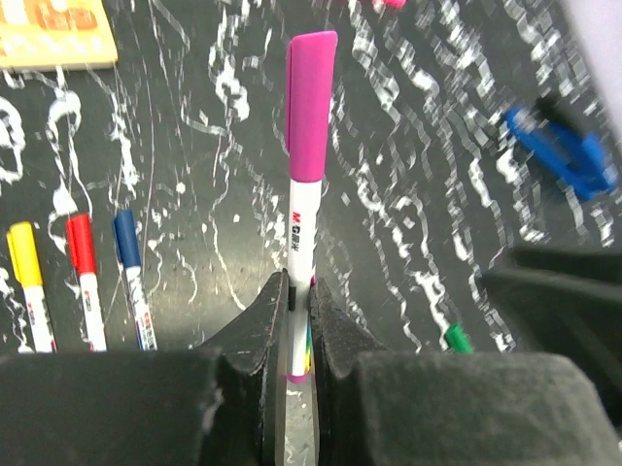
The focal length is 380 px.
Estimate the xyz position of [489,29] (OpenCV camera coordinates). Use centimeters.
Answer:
(23.7, -26.3, 48.2)

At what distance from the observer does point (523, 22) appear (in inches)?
20.19

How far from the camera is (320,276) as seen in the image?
0.322m

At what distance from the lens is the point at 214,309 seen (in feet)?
0.933

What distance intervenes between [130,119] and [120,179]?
0.049 meters

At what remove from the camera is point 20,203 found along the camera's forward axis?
0.254 meters

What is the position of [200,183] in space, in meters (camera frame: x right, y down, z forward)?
(-0.082, -0.041, 0.302)

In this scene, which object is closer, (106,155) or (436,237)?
(106,155)

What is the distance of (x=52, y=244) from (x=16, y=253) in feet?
0.071

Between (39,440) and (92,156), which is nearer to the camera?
(39,440)

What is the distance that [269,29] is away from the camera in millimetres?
360

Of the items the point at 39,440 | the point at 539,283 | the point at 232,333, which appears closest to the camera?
the point at 39,440

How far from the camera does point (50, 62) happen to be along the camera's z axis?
27.4 cm

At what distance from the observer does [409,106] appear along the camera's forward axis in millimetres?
402

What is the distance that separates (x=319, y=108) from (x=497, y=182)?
15.10 inches

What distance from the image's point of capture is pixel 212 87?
1.066 feet

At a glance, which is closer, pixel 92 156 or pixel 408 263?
pixel 92 156

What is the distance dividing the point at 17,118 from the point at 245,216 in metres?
0.174

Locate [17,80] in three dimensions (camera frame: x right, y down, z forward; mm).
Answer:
(-206, -112, 271)

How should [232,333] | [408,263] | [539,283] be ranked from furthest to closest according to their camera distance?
[408,263], [539,283], [232,333]

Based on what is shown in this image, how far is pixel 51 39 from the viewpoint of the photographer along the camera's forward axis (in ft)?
0.907

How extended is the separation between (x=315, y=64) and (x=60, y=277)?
23.9cm

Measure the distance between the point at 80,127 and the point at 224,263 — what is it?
146mm
